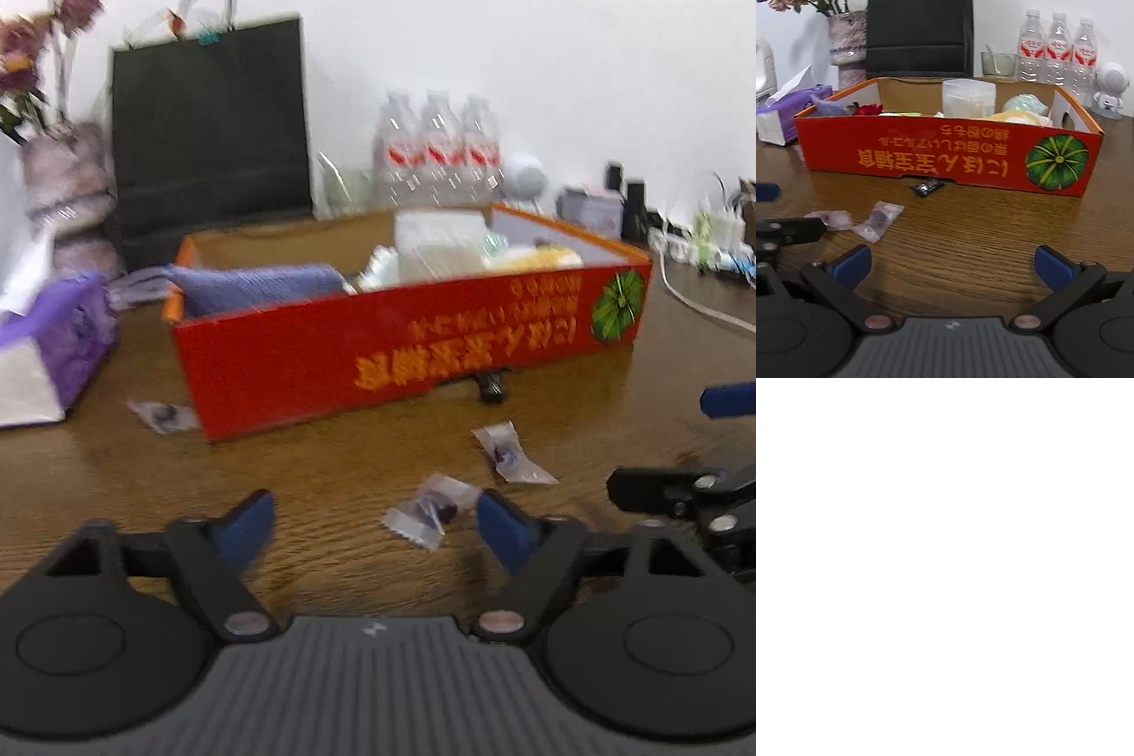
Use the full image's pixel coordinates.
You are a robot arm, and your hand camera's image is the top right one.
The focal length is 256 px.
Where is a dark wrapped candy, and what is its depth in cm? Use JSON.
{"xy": [927, 187], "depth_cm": 24.2}
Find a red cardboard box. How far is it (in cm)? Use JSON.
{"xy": [946, 159], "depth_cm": 23.9}
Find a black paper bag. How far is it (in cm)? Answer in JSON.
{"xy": [920, 19], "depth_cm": 48.0}
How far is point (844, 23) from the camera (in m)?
0.517
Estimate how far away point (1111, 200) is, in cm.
23.5
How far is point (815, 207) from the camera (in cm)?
22.5
